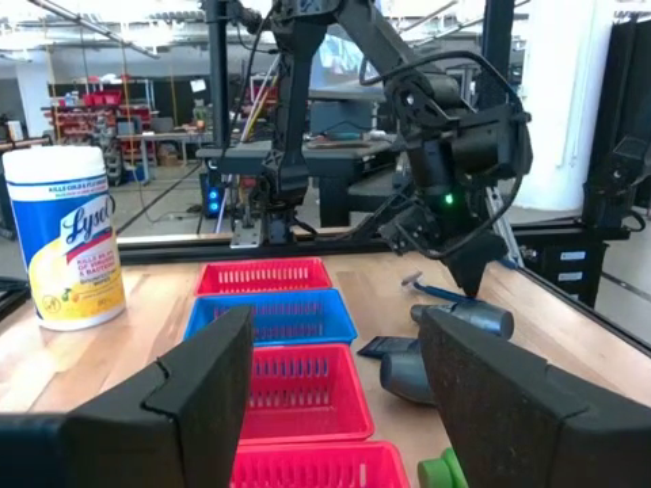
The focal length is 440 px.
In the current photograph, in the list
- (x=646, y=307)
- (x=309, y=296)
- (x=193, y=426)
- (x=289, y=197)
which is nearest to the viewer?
(x=193, y=426)

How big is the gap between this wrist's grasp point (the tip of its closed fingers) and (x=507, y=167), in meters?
0.399

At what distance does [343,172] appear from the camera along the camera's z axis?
1.199m

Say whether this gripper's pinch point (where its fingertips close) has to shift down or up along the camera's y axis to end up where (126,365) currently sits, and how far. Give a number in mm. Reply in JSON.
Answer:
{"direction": "down", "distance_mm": 107}

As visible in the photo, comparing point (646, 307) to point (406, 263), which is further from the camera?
point (646, 307)

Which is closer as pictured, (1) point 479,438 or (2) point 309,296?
(1) point 479,438

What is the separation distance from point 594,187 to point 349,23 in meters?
0.554

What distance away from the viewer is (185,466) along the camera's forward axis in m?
0.060

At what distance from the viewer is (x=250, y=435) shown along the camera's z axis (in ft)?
1.155

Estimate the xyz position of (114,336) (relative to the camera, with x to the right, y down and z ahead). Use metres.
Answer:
(-0.251, 0.110, 0.504)

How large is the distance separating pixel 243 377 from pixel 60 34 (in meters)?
5.131

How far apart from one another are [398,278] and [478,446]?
598mm

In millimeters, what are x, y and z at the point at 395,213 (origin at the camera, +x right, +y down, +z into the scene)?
(125, -55, 809)

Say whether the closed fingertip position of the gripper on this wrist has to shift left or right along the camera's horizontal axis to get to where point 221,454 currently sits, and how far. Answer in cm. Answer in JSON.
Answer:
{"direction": "left", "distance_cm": 2.2}

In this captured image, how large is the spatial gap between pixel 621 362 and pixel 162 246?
73.1cm

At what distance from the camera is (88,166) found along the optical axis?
1.625 feet

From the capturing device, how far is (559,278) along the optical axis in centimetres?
86.5

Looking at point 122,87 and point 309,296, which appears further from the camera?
point 122,87

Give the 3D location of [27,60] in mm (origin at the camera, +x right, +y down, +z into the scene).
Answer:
(-2899, -1790, 4074)

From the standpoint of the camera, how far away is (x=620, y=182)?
0.764 m

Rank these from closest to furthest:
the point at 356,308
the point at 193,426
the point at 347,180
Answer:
the point at 193,426 → the point at 356,308 → the point at 347,180

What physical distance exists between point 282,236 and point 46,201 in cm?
38.3

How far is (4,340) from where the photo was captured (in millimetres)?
498

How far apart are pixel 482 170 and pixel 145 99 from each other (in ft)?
14.964

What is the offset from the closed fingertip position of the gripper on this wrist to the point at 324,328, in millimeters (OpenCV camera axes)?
(-5, 75, 382)

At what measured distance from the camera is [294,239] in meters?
0.788

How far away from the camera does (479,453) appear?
0.266ft
